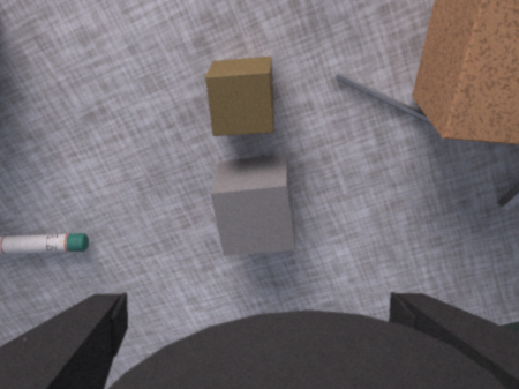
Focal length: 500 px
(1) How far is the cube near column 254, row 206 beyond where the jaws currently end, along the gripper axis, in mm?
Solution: 92
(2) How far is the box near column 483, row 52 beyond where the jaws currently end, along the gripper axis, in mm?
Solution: 45
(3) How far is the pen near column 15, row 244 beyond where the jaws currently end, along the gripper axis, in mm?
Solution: 144
